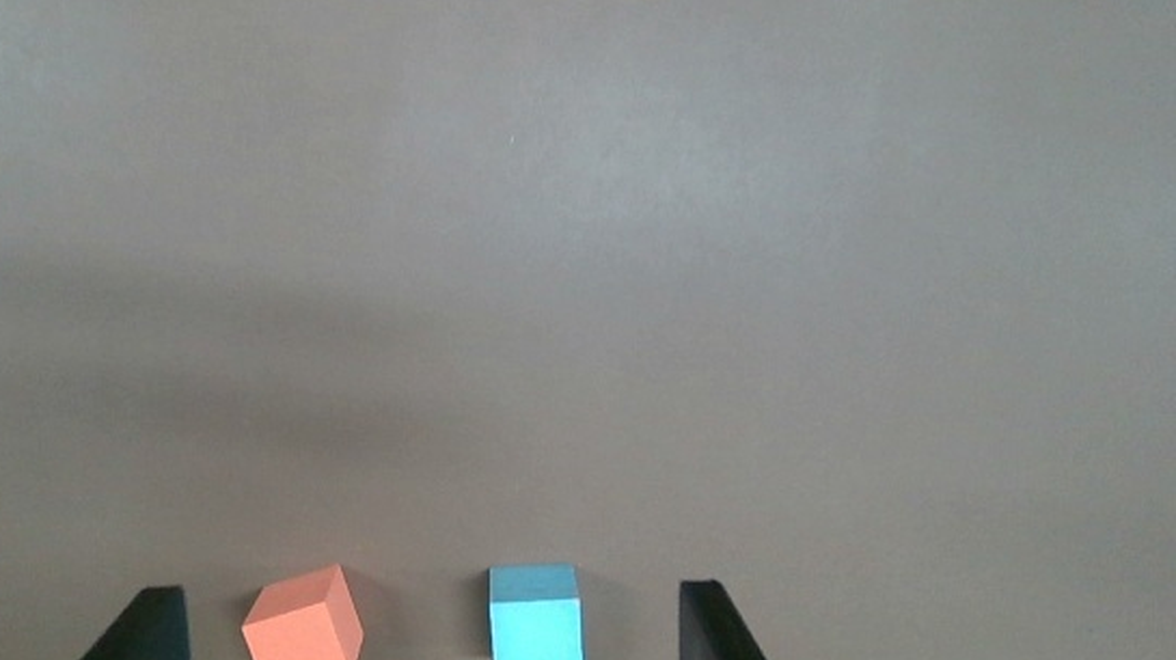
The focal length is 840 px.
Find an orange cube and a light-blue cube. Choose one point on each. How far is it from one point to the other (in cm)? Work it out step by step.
Orange cube: pixel (301, 630), depth ≈ 55.5 cm
Light-blue cube: pixel (536, 598), depth ≈ 56.6 cm
Difference across the image ≈ 15.9 cm
Depth difference = 56.6 − 55.5 = 1.1 cm
Straight-line distance = √(difference across the image² + depth difference²) = √(15.9² + 1.1²) = 15.9 cm
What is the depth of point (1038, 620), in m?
0.620
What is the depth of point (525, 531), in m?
0.613
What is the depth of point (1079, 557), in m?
0.616
